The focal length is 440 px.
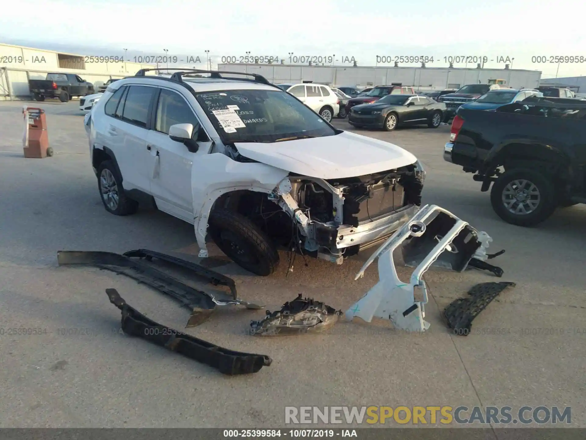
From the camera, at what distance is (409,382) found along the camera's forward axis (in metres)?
3.01

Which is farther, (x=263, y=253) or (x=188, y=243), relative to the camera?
(x=188, y=243)

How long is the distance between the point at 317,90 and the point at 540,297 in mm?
17203

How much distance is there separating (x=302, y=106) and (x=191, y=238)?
7.28 ft

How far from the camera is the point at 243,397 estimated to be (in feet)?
9.31

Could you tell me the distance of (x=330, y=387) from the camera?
2.93 metres

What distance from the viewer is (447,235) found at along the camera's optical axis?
3.97 m

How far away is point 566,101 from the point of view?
6949 mm

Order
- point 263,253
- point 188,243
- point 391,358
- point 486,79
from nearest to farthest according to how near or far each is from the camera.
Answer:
point 391,358 → point 263,253 → point 188,243 → point 486,79

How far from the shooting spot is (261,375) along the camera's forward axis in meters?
3.05

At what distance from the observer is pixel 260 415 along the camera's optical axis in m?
2.70

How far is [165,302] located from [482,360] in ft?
8.83

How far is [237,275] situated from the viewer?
15.0ft

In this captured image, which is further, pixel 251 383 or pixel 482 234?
pixel 482 234

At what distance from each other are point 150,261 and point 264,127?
6.29ft

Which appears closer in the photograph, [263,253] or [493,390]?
[493,390]

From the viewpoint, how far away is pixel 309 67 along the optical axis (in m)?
43.5

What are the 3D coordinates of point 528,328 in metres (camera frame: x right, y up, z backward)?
(1.99, -0.92, -3.69)

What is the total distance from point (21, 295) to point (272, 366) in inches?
101

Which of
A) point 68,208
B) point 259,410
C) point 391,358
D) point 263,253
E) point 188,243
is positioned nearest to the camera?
point 259,410

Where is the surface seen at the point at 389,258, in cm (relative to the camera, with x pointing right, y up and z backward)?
(80, -32, -362)

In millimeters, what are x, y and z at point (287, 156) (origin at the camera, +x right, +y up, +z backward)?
(-54, 572, -3945)

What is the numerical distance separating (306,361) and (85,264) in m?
2.81
